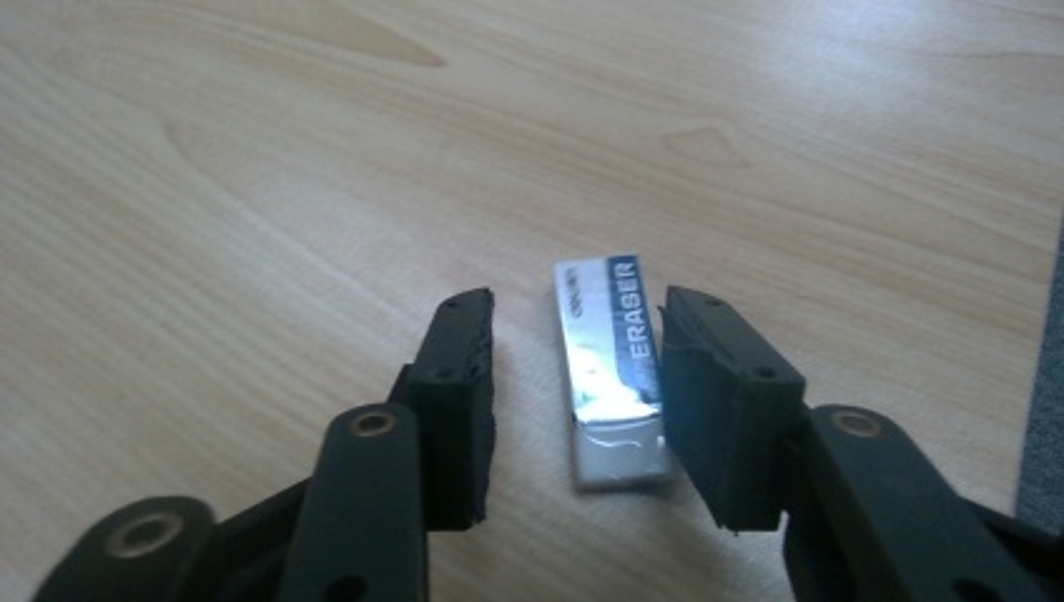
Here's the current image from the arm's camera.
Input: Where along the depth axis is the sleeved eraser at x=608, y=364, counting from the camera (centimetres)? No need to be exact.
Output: 9 centimetres
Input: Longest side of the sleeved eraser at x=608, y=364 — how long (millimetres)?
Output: 43 millimetres
